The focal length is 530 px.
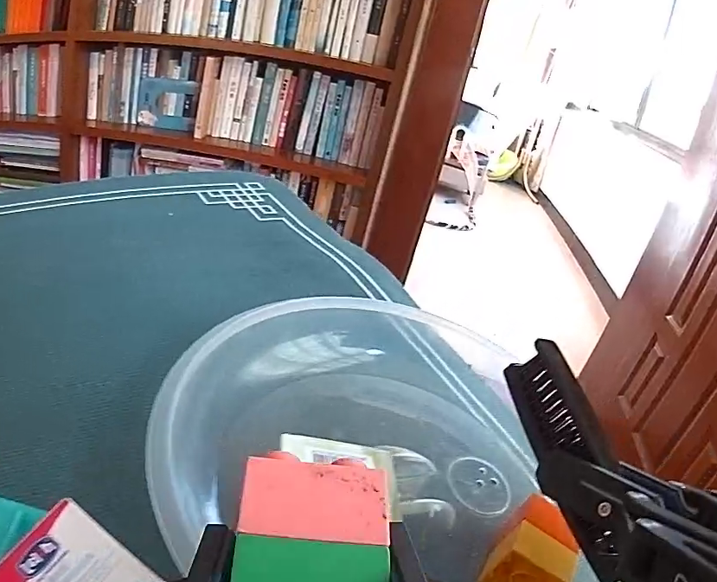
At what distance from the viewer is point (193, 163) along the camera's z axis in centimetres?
125.6

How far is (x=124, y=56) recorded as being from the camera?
1160mm

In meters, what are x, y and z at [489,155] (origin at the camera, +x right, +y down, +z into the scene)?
(0.772, -0.822, 3.031)

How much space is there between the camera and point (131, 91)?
1199 millimetres

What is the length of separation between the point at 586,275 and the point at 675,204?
168.7 centimetres

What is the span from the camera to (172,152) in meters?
1.248

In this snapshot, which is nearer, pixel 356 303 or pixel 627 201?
pixel 356 303

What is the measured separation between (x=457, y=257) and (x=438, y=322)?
2390 millimetres

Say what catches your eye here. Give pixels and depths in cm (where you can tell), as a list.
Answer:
- pink-and-green brick [309, 561]: 9.4 cm
- white box [72, 578]: 12.8 cm
- orange-and-yellow brick [526, 557]: 18.6 cm
- clear plastic bowl [221, 379]
- bookshelf [170, 51]: 115.5 cm

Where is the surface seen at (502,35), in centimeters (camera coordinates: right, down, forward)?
(121.2, -216.9, 396.9)

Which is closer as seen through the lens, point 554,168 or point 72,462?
point 72,462

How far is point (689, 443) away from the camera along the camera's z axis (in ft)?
3.360

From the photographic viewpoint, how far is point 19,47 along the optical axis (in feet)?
3.800

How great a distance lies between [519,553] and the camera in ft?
0.612

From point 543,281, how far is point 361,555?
283.2 centimetres

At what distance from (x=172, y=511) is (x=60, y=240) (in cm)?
28.1

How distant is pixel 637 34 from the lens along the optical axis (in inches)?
119.60

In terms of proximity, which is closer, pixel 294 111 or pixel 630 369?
pixel 294 111
